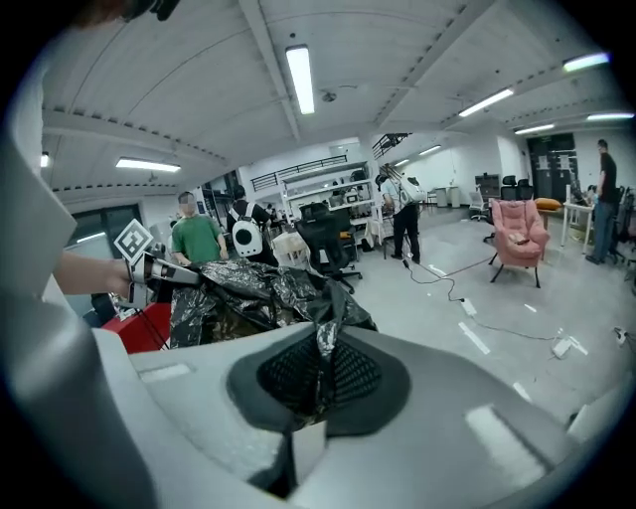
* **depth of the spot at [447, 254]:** 81.4 in
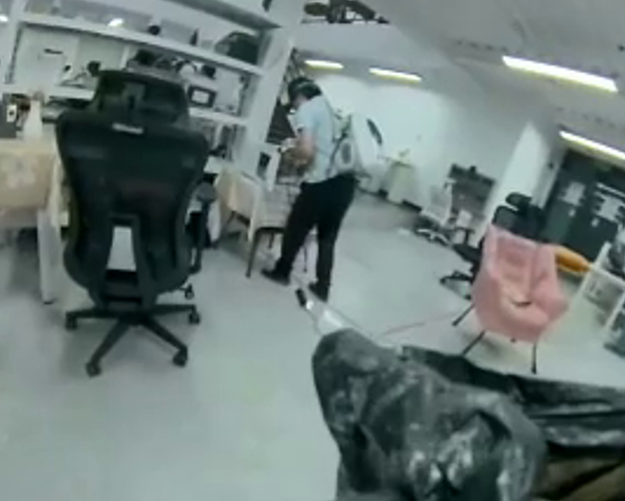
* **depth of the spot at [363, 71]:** 239.8 in
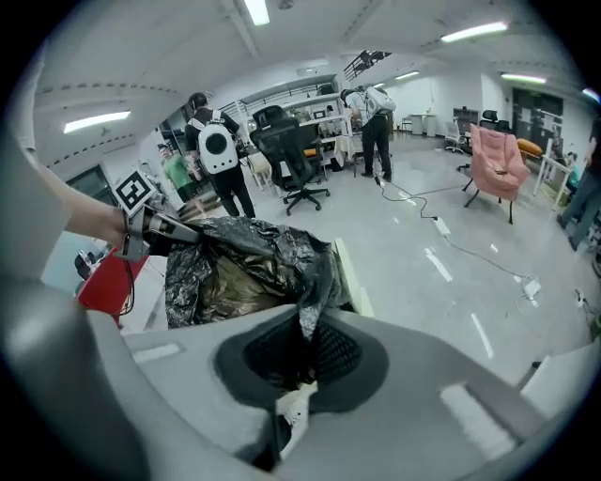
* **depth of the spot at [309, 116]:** 91.3 in
